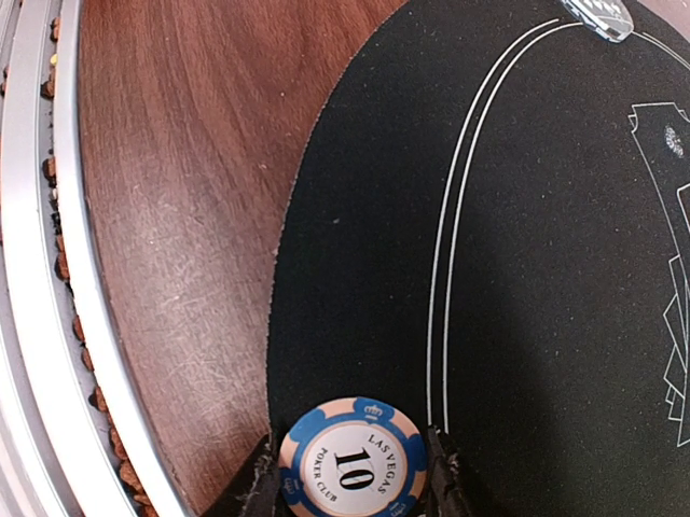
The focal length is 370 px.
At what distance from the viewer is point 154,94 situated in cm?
11.0

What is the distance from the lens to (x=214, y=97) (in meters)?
0.112

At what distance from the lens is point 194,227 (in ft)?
0.341

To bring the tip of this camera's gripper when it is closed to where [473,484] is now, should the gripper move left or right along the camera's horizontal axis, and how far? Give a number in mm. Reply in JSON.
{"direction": "right", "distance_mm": 24}

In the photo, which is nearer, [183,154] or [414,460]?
[414,460]

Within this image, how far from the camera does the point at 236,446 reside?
0.094 metres

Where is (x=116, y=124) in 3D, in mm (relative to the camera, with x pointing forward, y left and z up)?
(106, 83, 47)

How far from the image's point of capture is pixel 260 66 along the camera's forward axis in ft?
0.384

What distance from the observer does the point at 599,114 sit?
0.134 metres

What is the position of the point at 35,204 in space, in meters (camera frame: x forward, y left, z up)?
(0.096, 0.112, 0.018)

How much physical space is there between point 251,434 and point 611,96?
212 millimetres

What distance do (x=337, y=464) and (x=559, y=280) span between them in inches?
3.70

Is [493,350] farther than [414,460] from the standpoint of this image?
Yes

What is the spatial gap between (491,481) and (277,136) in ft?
0.438

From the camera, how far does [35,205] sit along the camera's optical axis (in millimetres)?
96

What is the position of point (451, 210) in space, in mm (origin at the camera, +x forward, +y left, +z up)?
(113, -32, 14)

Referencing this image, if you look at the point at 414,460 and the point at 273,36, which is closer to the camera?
the point at 414,460

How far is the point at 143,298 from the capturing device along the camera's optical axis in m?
0.098

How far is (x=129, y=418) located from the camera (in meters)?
0.090

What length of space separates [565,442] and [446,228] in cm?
8.9

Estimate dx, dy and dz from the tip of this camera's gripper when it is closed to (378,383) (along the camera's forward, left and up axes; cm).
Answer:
(0.8, -0.7, 1.8)

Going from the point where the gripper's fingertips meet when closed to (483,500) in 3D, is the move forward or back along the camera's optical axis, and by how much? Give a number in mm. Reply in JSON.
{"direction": "back", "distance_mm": 35}

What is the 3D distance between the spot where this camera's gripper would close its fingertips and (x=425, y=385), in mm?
28

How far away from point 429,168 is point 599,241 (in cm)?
7.6

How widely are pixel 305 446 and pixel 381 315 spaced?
4.2 cm
